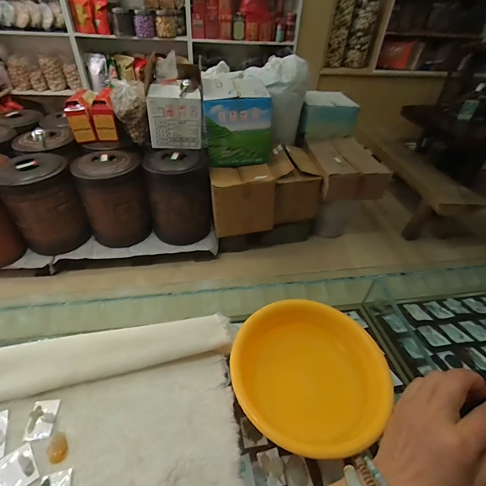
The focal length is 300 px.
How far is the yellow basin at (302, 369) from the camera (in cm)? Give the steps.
Edges: (231, 381), (392, 381)
Physical size ≈ 30.9 cm
Size in pixels = 392 - 231 = 161 px
Distance = focal length · physical size / size in pixels = 300 · 30.9 / 161 = 57.6 cm
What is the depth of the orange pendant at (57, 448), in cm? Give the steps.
Edges: (57, 431), (57, 463)
Physical size ≈ 5.4 cm
Size in pixels = 463 - 431 = 32 px
Distance = focal length · physical size / size in pixels = 300 · 5.4 / 32 = 50.6 cm
